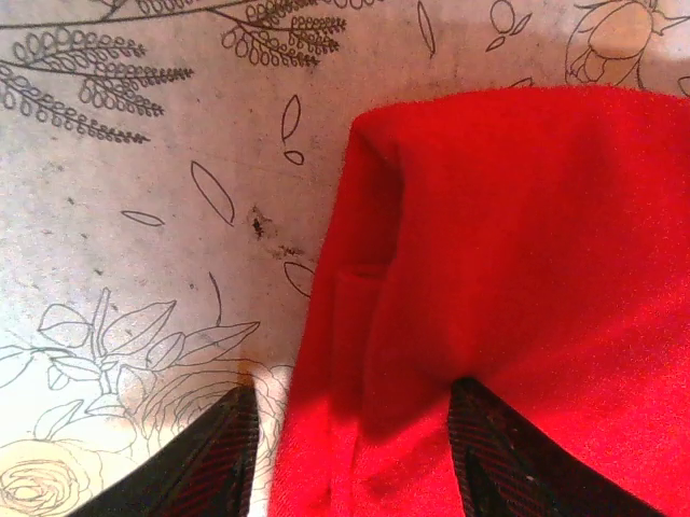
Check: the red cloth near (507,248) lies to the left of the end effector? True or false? false
